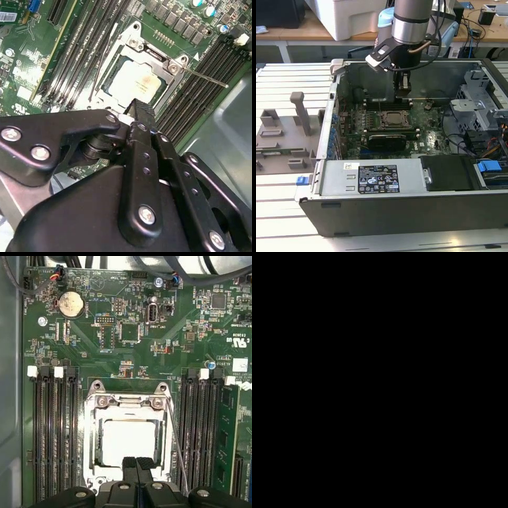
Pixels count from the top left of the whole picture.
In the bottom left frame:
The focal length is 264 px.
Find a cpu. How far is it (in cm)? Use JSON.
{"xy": [125, 441], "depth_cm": 22.1}
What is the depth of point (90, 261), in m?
0.229
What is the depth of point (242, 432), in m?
0.234
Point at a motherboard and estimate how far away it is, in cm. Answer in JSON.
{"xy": [109, 347], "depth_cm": 22.3}
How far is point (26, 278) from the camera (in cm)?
20.7
